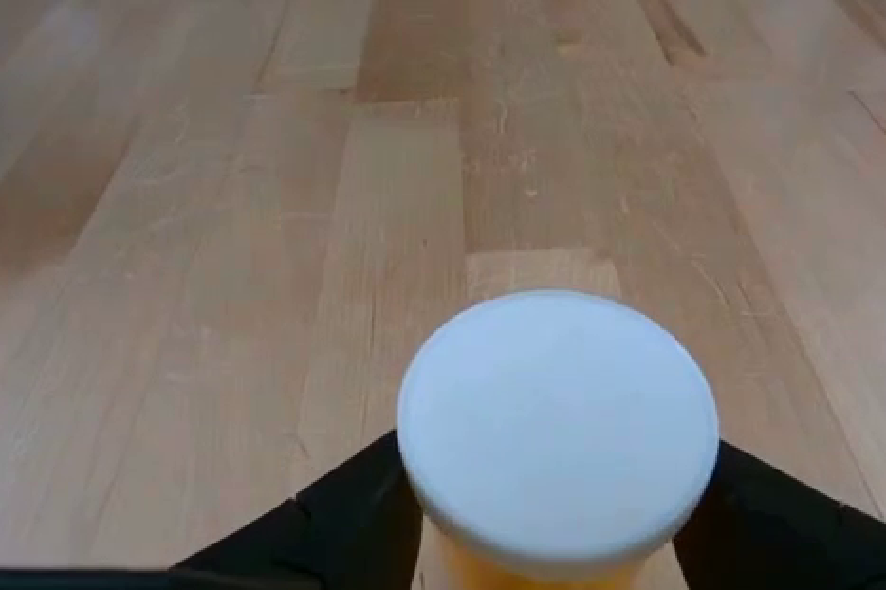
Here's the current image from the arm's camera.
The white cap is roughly 4.3 centimeters across.
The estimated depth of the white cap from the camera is 8.4 centimeters.
